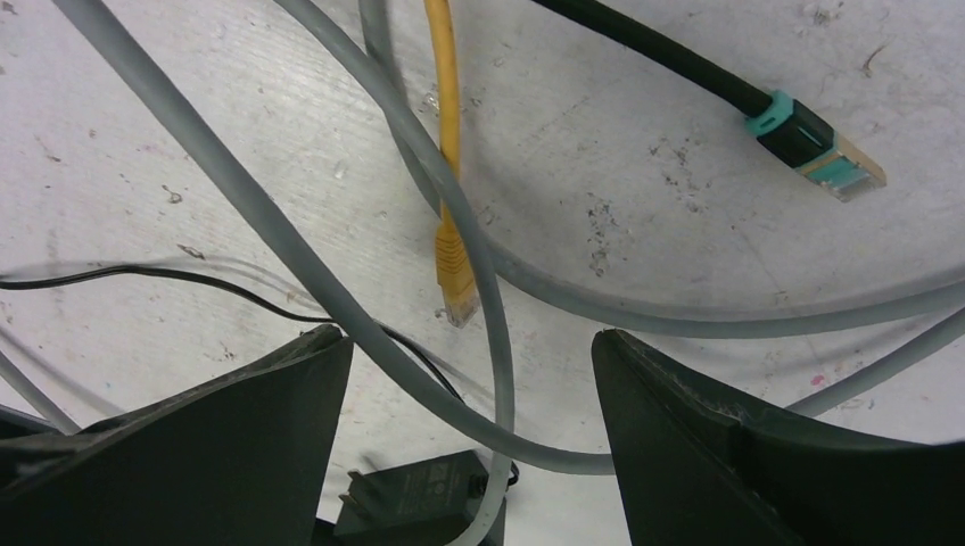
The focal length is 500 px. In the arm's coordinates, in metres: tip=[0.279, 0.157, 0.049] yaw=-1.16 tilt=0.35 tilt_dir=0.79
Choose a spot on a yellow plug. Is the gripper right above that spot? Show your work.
Yellow plug: pixel (453, 272)
Going straight down, the gripper lands at: (476, 299)
Offset right in the image ≈ -0.009 m
Offset up in the image ≈ 0.005 m
Image right, in the arm's axes = (cos(yaw), sin(yaw)) = (cos(-1.16), sin(-1.16)) = (0.399, -0.917)
Image up, in the arm's axes = (-sin(yaw), cos(yaw)) = (0.917, 0.399)
Move = offset right × image right + offset up × image up = -0.009 × (0.399, -0.917) + 0.005 × (0.917, 0.399) = (0.001, 0.010) m
Goal = tip + move = (0.279, 0.157) + (0.001, 0.010) = (0.280, 0.167) m
Length of the move = √(0.001² + 0.010²) = 0.010 m
Lined up (within 0.02 m)? 0.010 < 0.02, so yes
